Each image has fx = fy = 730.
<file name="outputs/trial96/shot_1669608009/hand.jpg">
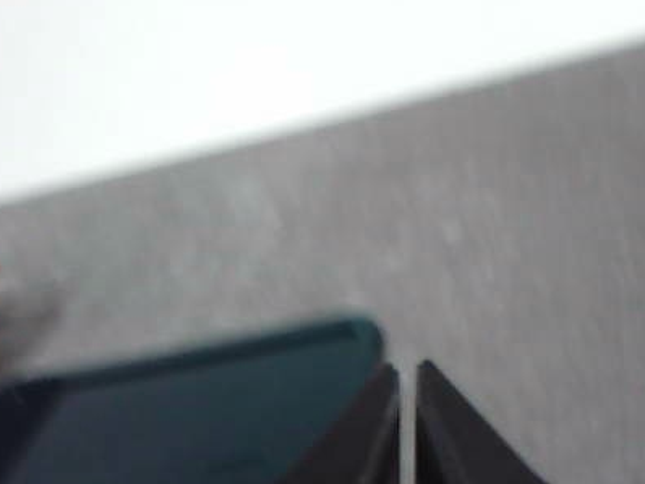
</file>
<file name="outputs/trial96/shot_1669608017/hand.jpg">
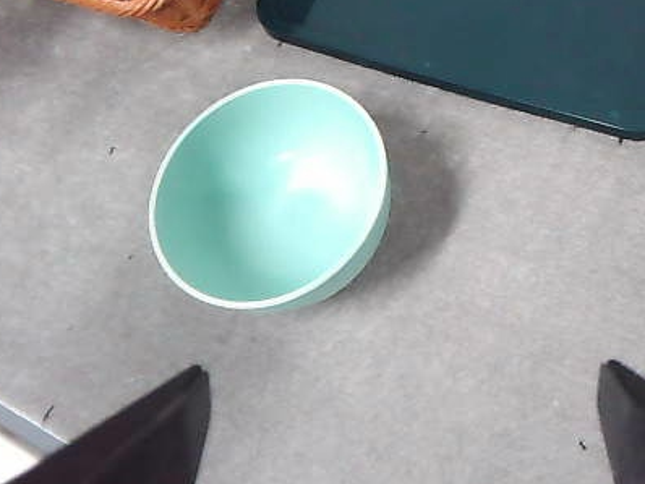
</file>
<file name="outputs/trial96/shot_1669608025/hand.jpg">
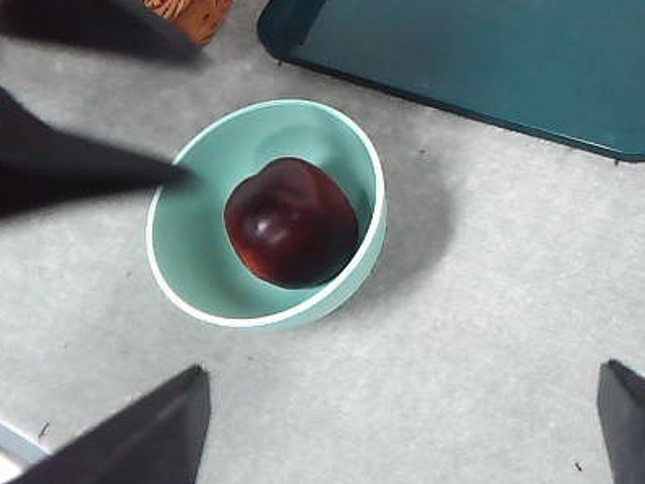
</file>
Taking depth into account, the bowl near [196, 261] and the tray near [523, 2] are 234 millimeters apart.
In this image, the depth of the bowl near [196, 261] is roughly 364 millimeters.
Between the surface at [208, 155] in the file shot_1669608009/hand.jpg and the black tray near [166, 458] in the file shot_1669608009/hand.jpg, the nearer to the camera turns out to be the black tray near [166, 458] in the file shot_1669608009/hand.jpg.
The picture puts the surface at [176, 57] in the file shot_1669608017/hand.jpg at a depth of 479 millimeters.
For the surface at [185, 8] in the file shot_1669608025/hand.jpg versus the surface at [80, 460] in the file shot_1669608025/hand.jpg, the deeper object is the surface at [185, 8] in the file shot_1669608025/hand.jpg.
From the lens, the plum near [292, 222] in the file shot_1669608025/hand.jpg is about 335 millimeters away.
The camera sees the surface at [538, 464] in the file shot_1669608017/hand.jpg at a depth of 311 millimeters.
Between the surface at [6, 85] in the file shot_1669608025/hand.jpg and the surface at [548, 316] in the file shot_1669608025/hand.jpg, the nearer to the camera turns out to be the surface at [548, 316] in the file shot_1669608025/hand.jpg.
